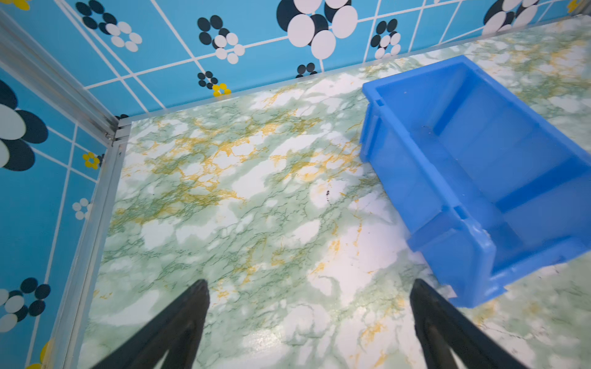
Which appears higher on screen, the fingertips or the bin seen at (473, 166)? the bin seen at (473, 166)
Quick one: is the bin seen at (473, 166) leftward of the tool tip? no
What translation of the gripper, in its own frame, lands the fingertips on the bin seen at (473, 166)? 9.7 inches to the right, 1.6 inches down, 8.1 inches forward
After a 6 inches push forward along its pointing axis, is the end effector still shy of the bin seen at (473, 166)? yes
